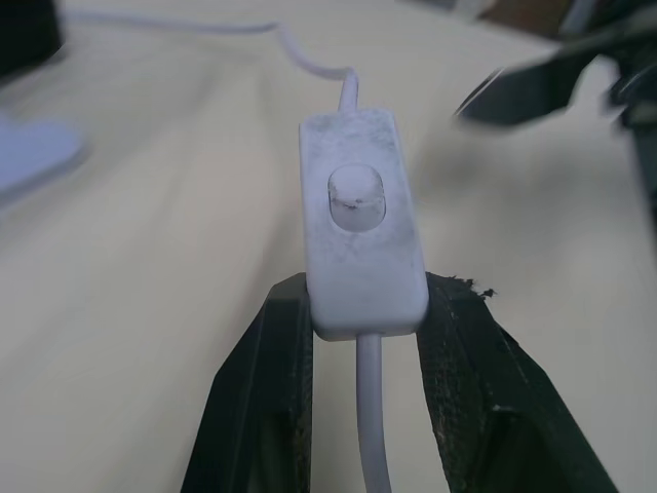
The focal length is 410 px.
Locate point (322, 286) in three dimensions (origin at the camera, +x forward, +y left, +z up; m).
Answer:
(0.081, 0.001, -0.008)

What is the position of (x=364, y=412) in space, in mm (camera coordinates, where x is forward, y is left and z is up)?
(80, -7, -32)

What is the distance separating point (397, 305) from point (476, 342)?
0.056 feet

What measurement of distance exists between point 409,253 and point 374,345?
2.0 centimetres

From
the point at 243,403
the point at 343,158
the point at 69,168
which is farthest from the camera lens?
the point at 69,168

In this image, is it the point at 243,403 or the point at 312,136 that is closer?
the point at 243,403

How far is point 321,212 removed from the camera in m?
0.086

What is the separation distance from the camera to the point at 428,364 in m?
0.080

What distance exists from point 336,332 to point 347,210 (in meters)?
0.024

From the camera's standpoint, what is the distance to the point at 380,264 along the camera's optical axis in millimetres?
81

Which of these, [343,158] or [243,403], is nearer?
[243,403]

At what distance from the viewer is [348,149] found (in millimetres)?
93

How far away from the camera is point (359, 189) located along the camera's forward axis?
0.271 ft

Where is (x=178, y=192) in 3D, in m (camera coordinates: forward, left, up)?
(0.235, 0.088, 0.032)

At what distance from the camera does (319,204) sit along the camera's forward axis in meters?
0.087

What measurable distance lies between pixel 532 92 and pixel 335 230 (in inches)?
5.60

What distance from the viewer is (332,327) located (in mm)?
79

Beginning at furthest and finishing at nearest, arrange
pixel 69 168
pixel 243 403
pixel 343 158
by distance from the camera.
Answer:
pixel 69 168 → pixel 343 158 → pixel 243 403

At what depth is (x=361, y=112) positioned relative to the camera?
99 mm

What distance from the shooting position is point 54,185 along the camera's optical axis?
226 mm
